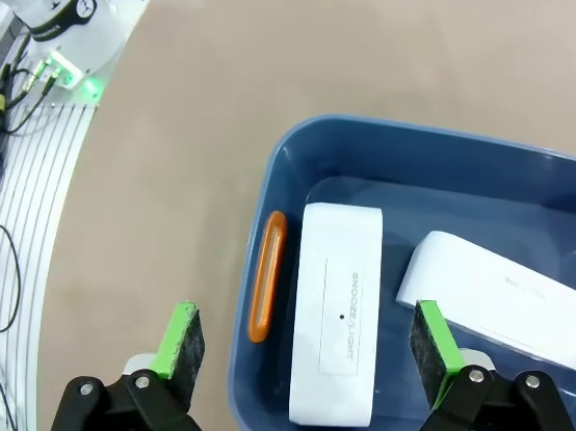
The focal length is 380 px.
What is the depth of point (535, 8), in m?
0.356
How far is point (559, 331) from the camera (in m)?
0.193
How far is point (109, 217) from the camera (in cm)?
31.9
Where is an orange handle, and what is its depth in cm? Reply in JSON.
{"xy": [273, 239], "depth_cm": 22.8}
